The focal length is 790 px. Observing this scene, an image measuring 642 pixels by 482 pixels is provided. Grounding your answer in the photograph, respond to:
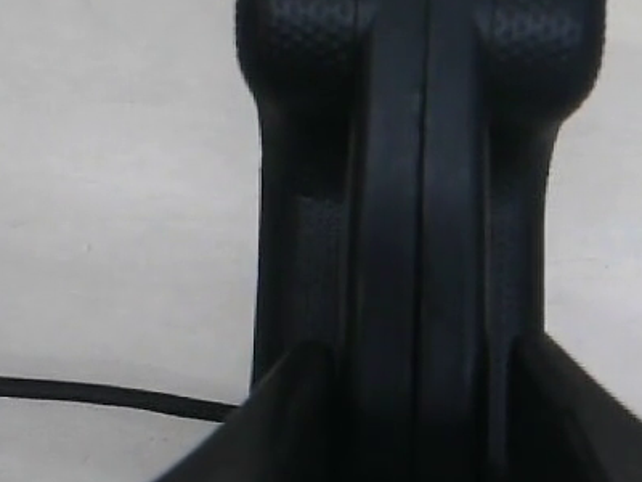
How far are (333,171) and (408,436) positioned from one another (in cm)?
5.1

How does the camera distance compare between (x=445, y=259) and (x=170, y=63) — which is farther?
(x=170, y=63)

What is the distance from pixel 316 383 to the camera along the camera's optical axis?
4.00 inches

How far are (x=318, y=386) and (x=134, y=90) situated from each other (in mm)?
253

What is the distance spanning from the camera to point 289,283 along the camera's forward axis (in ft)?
0.464

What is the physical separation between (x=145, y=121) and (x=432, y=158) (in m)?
0.233

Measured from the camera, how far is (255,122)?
32.7 centimetres

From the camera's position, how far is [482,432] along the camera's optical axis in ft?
0.372

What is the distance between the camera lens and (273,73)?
0.123m

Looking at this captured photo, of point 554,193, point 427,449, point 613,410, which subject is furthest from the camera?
point 554,193

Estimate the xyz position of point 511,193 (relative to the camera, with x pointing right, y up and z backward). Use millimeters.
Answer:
(33, 8, -137)

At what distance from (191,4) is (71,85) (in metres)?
0.059

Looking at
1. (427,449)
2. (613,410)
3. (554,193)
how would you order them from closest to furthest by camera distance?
(613,410) < (427,449) < (554,193)

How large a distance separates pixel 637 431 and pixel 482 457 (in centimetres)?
3.3

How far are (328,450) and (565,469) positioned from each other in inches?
1.32

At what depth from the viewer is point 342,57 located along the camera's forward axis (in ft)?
0.395

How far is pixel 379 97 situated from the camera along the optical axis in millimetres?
116

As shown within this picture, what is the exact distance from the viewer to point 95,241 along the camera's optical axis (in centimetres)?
32.6

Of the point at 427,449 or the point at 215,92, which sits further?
the point at 215,92

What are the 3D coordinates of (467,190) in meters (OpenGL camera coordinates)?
(0.022, 0.007, -0.115)

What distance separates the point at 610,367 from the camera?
0.315 meters

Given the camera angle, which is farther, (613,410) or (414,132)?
(414,132)

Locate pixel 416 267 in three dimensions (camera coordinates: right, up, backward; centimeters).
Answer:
(1.4, -0.4, -11.3)
